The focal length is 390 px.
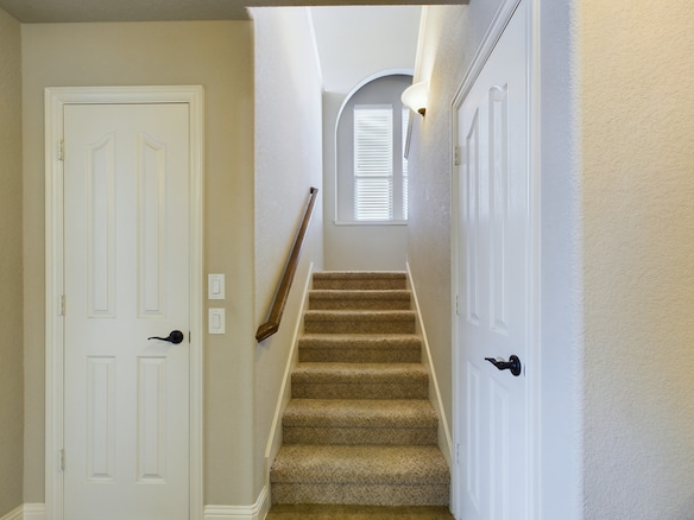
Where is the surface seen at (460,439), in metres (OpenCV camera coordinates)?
(0.52, 0.82, 1.78)

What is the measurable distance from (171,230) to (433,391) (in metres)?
1.66

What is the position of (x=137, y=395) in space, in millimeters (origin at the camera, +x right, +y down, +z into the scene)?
(-957, 623, 1810)

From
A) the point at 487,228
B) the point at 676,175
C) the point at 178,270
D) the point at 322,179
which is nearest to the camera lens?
the point at 676,175

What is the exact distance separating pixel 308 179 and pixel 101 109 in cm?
184

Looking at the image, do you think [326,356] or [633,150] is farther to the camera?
[326,356]

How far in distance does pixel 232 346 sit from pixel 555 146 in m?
1.48

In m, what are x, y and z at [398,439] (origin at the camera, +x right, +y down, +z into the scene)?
(0.29, 1.01, 2.18)

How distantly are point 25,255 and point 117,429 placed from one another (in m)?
0.90

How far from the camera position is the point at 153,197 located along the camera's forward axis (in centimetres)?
182

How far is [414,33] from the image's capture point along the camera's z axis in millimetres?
4466

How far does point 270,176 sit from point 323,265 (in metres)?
2.63

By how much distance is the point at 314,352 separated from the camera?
2763 mm

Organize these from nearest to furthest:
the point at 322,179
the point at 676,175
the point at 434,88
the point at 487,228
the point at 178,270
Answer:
the point at 676,175 < the point at 487,228 < the point at 178,270 < the point at 434,88 < the point at 322,179

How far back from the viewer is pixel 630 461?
823 mm

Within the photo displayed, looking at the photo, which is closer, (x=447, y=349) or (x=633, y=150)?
(x=633, y=150)

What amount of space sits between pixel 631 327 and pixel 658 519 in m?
0.42

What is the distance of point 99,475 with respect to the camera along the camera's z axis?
182 centimetres

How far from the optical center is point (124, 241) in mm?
1824

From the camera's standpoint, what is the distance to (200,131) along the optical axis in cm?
179

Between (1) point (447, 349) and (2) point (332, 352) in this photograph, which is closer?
(1) point (447, 349)

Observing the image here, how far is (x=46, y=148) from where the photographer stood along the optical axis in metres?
1.83

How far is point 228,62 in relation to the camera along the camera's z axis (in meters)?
1.80
